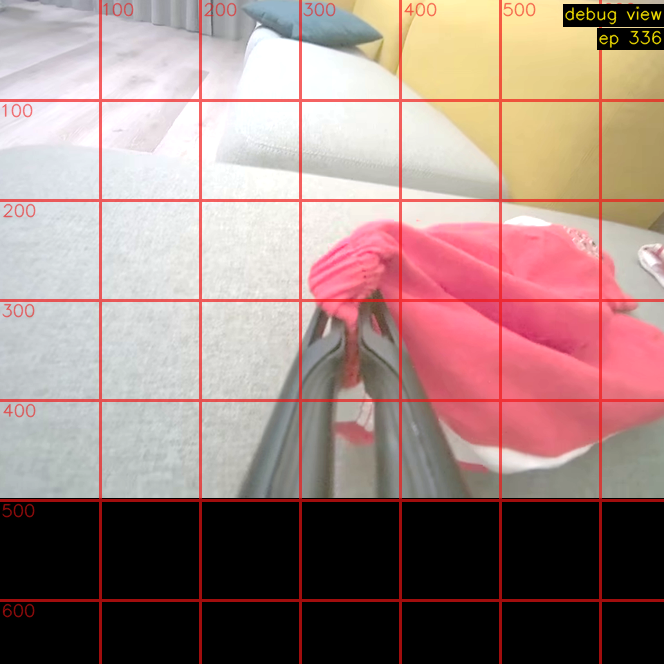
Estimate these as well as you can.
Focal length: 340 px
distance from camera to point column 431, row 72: 1138 mm.
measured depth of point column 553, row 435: 119 mm.
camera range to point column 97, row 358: 168 mm.
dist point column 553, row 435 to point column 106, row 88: 1916 mm.
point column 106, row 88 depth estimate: 1514 mm.
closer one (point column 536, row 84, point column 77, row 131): Point column 536, row 84.
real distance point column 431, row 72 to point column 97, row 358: 1253 mm.
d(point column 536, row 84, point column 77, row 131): 1351 mm.
